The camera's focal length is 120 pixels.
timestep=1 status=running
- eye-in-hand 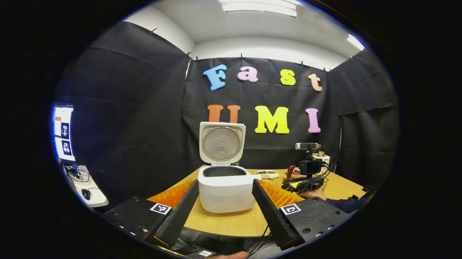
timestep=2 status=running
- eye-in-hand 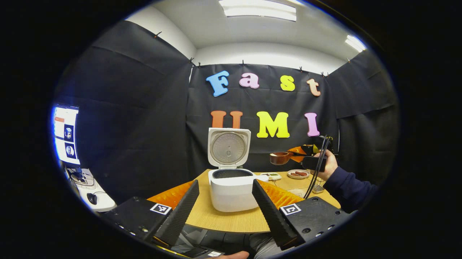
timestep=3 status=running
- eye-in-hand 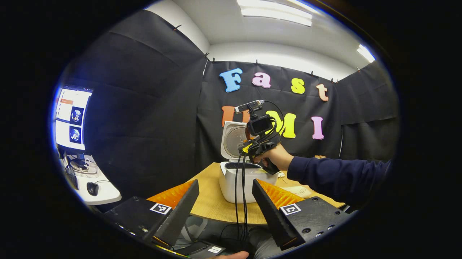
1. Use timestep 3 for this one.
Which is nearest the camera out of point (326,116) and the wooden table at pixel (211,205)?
the wooden table at pixel (211,205)
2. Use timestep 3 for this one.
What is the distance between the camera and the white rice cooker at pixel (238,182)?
about 35.8 cm
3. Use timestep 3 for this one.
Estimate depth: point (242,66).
about 117.7 cm
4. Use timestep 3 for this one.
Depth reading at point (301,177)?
about 24.7 cm
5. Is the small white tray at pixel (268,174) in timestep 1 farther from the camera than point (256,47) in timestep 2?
no
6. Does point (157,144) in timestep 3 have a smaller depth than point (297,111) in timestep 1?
yes
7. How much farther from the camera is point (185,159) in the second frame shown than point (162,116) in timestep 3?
31.0 cm
